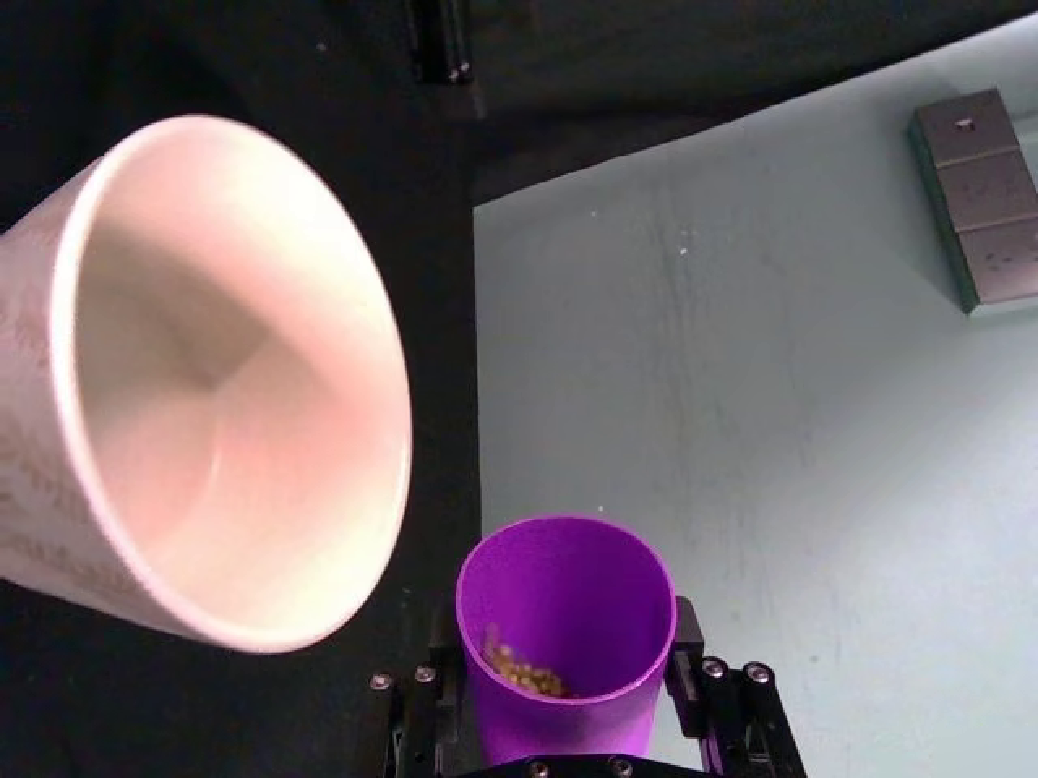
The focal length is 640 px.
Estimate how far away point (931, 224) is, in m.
0.742
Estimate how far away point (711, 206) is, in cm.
83.2
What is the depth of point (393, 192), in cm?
42.7
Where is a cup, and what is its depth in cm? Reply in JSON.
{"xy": [206, 409], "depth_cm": 22.4}
